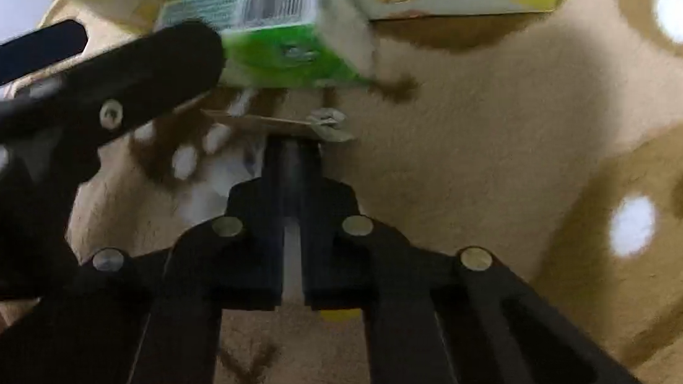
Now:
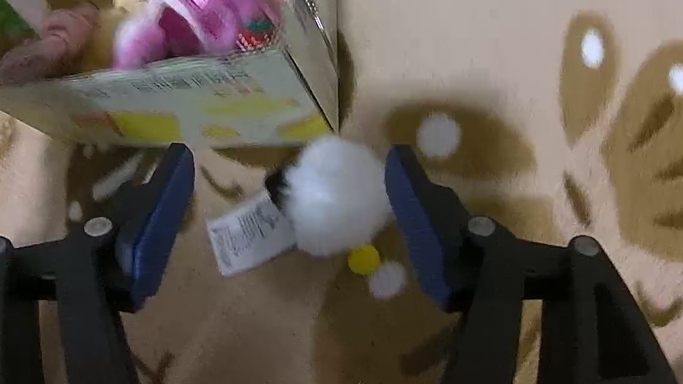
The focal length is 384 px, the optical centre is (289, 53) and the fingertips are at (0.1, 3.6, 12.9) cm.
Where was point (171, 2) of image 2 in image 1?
out of view
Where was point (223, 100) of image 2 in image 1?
out of view
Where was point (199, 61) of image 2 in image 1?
out of view
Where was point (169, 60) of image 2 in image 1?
out of view
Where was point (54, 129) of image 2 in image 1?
[113, 6]
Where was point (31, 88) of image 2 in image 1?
out of view
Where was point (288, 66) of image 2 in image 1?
out of view
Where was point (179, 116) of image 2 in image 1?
out of view
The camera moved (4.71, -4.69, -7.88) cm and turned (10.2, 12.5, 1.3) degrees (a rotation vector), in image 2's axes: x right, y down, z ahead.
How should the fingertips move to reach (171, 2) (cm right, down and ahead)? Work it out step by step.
Same point in image 1: out of view, so can't triangulate
Depth ≈ 14.0 cm
Right of the camera ≈ -4.5 cm
Down from the camera ≈ -1.9 cm
Offset = (right, down, depth) - fingertips = (-4.5, -1.9, 14.0) - (0.1, 3.6, 12.9) = (-4.6, -5.5, 1.1) cm
Would closing now pinch that exact spot? no
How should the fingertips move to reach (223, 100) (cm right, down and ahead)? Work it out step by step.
Same point in image 1: out of view, so can't triangulate
Depth ≈ 17.3 cm
Right of the camera = (x - centre x) × depth / focal length = (223 - 289) × 17.3 / 384 = -3.0 cm
Down from the camera = (y - centre y) × depth / focal length = (100 - 53) × 17.3 / 384 = 2.1 cm
Offset = (right, down, depth) - fingertips = (-3.0, 2.1, 17.3) - (0.1, 3.6, 12.9) = (-3.1, -1.5, 4.4) cm
Would closing now pinch that exact spot? no
